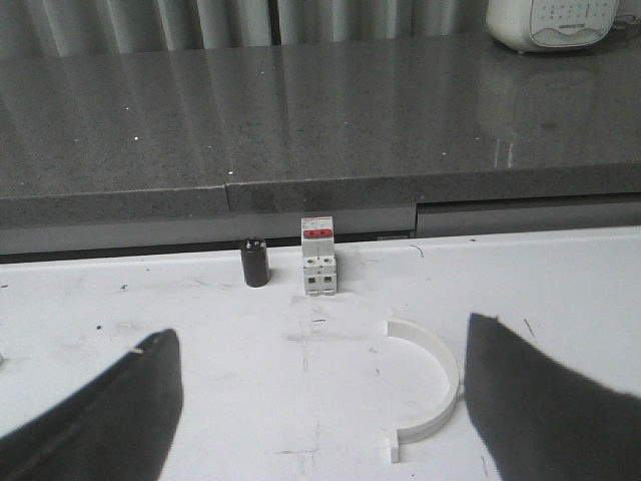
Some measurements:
the breaker width across ... 33 mm
the dark cylinder width across ... 28 mm
the breaker size along longest axis ... 84 mm
est. length of the dark cylinder ... 58 mm
depth to the dark cylinder ... 539 mm
